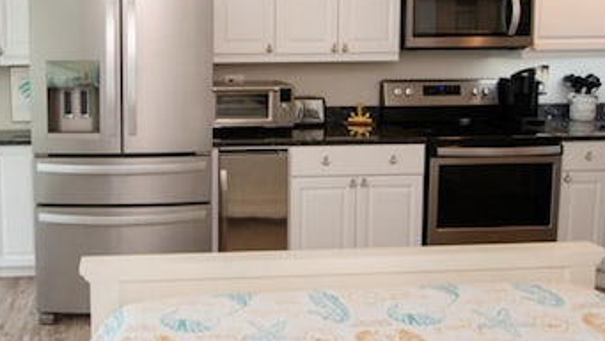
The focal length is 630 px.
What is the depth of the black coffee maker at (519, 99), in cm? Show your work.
Edges: (522, 68), (521, 131)
Actual span ≈ 40.0 cm
Apparent span = √((522 − 521)² + (131 − 68)²) = 63 px
Depth = focal length × actual span / apparent span = 630 × 40.0 / 63 = 400.0 cm
